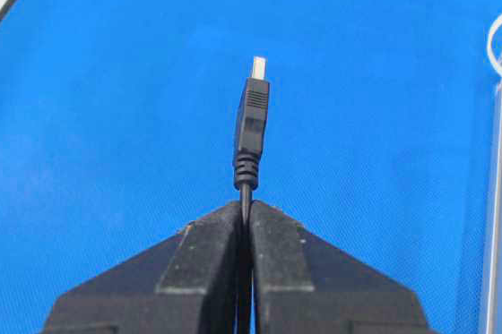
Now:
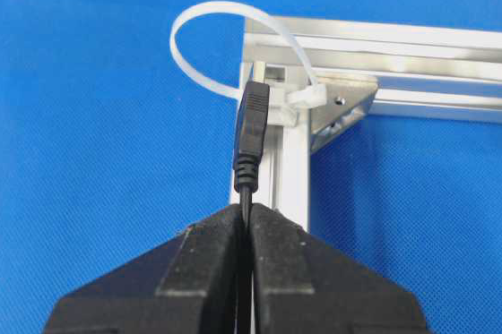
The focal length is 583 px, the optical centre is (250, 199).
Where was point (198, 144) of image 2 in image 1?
[459, 128]
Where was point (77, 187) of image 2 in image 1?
[356, 145]
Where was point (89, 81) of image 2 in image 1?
[365, 61]
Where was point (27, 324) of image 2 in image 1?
hidden
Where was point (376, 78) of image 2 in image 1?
out of view
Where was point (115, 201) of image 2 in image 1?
[388, 162]
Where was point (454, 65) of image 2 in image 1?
out of view
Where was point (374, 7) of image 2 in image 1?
out of view
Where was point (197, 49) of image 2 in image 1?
[458, 49]
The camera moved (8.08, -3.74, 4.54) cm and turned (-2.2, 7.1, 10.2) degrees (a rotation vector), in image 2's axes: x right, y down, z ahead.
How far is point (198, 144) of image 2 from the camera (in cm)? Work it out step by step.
Match in image 1: (459, 128)
Lens distortion: small
Without the rotation = (459, 128) rotated by (2.2, -7.1, -10.2) degrees = (365, 79)
Disparity in x = 365 − 198 = 167 px
Pixels from centre = 365 − 250 = 115 px
Depth = (focal length × move right − pixels from centre × move ahead) ÷ disparity = (583 × 8.08 − 115 × 4.54) ÷ 167 = (4710.64 − 522.1) ÷ 167 = 4188.54 ÷ 167 = 25.1 cm
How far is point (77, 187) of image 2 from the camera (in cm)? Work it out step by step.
Match in image 1: (356, 145)
Lens distortion: small
Without the rotation = (356, 145) rotated by (2.2, -7.1, -10.2) degrees = (270, 112)
Disparity in x = 270 − 77 = 193 px
Pixels from centre = 270 − 250 = 20 px
Depth = (focal length × move right − pixels from centre × move ahead) ÷ disparity = (583 × 8.08 − 20 × 4.54) ÷ 193 = (4710.64 − 90.8) ÷ 193 = 4619.84 ÷ 193 = 23.9 cm
